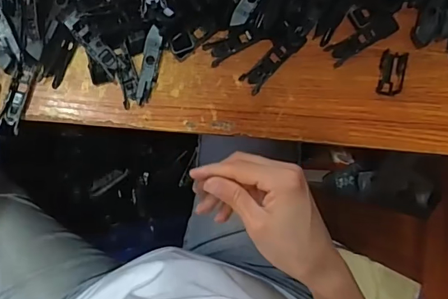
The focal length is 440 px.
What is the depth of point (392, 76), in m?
0.40
